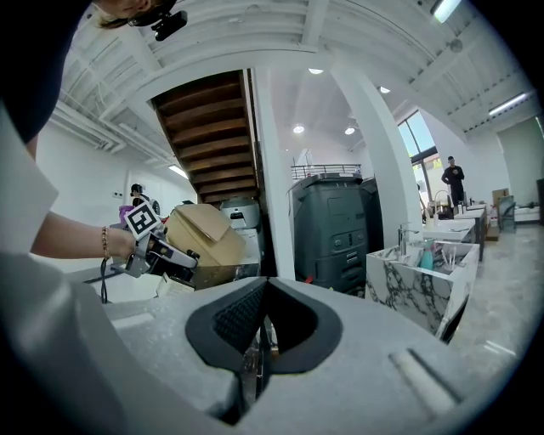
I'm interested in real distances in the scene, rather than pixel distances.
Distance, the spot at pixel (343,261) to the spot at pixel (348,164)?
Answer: 20.9 feet
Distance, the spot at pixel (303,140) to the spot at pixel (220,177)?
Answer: 15.9 feet
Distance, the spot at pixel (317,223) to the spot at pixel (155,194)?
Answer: 11.5 feet
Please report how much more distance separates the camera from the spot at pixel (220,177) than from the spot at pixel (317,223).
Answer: 4.1 feet
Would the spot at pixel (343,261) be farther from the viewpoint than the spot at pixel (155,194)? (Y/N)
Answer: N
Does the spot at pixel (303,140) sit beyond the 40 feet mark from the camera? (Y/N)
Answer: N
